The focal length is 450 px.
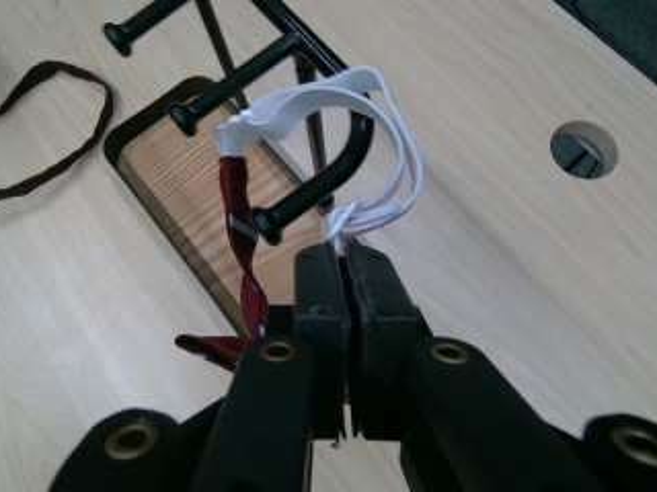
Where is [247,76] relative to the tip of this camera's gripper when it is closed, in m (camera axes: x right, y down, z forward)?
(-0.027, -0.064, 0.036)

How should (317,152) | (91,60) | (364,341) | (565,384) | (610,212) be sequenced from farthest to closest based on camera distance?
1. (91,60)
2. (610,212)
3. (565,384)
4. (317,152)
5. (364,341)

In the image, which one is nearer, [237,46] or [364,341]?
[364,341]

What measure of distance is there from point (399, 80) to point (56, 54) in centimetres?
29.8

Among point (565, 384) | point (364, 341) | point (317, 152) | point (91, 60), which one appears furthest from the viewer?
point (91, 60)

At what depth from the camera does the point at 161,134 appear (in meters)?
0.341

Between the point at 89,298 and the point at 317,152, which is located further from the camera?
the point at 89,298

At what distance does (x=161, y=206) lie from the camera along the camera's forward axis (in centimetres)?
32.5

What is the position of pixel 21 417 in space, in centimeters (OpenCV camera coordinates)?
(-21.2, 11.9, 29.0)

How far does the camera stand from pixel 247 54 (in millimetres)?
374

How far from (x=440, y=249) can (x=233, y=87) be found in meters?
0.223

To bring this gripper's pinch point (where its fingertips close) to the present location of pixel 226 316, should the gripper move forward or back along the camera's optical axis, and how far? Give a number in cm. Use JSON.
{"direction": "forward", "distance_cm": 20.0}

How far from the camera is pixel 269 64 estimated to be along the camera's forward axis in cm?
15.1

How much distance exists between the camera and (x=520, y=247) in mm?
332

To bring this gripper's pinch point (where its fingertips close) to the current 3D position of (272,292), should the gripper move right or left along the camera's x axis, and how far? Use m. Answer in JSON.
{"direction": "left", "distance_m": 0.040}

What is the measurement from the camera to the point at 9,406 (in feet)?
0.956

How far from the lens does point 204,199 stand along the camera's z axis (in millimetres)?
328

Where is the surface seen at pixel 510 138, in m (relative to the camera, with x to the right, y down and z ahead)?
(0.140, -0.084, 0.357)

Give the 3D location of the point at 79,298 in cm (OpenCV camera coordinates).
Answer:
(-18.4, 3.9, 31.4)

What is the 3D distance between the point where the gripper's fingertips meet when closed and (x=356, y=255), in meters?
0.010

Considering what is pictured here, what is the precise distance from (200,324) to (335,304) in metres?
0.253

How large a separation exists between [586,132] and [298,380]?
38.0 centimetres

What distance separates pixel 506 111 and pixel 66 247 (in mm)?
357

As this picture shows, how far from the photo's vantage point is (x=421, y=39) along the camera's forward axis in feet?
1.248

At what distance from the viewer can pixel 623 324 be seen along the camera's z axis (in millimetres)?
317

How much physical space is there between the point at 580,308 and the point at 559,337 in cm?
2.6
